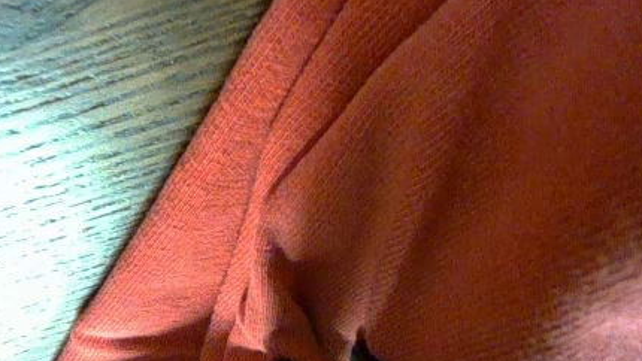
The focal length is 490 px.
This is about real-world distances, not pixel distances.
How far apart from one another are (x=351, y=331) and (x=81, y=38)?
0.06 metres

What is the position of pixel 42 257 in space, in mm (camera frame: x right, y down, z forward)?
(-50, 14, 86)

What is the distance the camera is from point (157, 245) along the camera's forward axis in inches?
3.33

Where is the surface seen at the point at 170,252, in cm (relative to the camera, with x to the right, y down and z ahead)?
(-2.7, 1.3, 8.6)

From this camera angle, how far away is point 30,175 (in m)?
0.07

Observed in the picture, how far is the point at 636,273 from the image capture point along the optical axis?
0.198ft

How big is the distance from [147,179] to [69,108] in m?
0.02

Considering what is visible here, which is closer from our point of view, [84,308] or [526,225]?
[526,225]

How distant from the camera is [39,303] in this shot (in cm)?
9.5

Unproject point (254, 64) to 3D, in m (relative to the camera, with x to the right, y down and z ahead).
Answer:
(-0.009, -0.016, 0.066)

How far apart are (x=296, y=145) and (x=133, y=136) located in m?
0.02

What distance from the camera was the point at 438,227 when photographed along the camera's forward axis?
7.2 centimetres

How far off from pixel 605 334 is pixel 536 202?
2.1 cm

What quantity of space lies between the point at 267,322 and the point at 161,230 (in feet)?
0.08

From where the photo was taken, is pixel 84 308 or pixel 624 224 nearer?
pixel 624 224

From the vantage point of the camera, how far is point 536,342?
2.56 inches

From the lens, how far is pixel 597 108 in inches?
2.35

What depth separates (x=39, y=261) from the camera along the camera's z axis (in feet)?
0.28

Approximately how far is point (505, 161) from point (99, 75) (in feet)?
0.18

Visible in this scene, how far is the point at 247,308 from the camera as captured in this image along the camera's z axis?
9.1 cm

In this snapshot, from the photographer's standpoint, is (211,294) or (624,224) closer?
(624,224)
